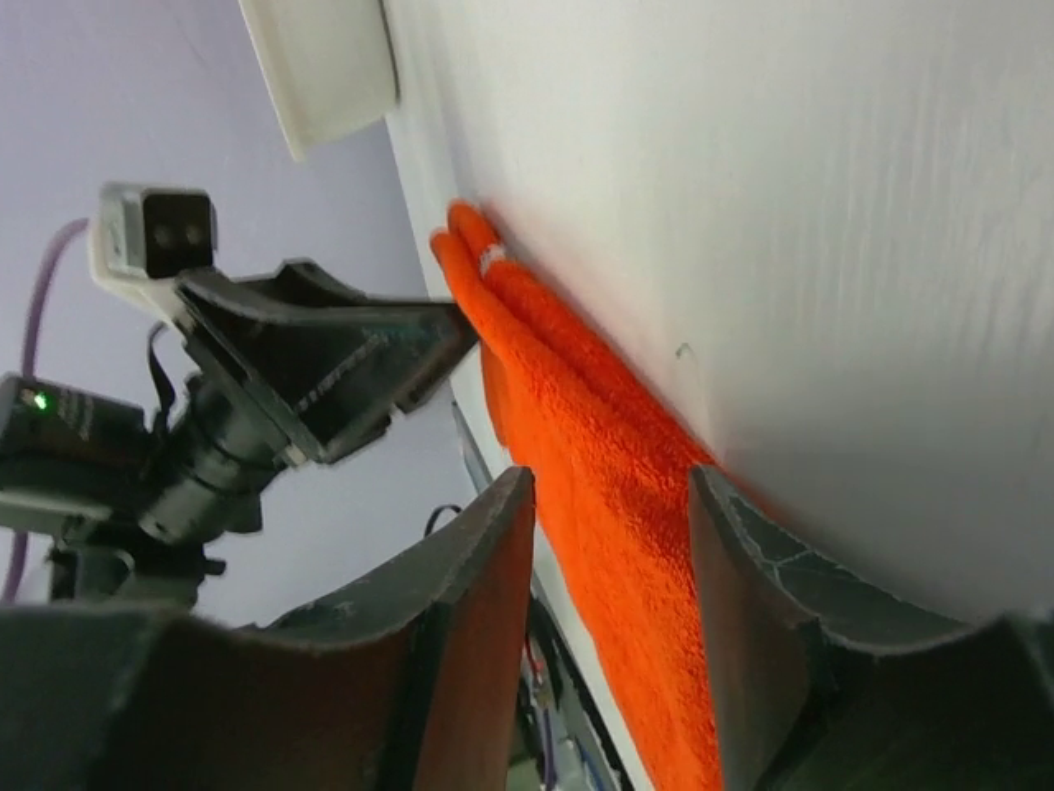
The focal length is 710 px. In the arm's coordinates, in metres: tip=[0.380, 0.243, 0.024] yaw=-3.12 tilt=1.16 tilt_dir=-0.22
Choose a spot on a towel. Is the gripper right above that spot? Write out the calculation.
Towel: pixel (580, 421)
Spot straight below the gripper: (703, 448)
Error right in the picture ≈ -0.039 m
Error up in the picture ≈ -0.017 m (measured in the arm's xy plane; from this camera angle, the point appears above the landing spot)
Picture right, in the arm's axes = (cos(yaw), sin(yaw)) = (cos(-3.12), sin(-3.12)) = (-1.000, -0.022)
Picture up, in the arm's axes = (-sin(yaw), cos(yaw)) = (0.022, -1.000)
Move = error right × picture right + error up × picture up = -0.039 × (-1.000, -0.022) + (-0.017) × (0.022, -1.000) = (0.039, 0.018) m
New position = tip + move = (0.380, 0.243) + (0.039, 0.018) = (0.419, 0.261) m
Distance to move = √(0.039² + 0.018²) = 0.043 m
Lined up (within 0.02 m)? 0.043 ≥ 0.02, so no
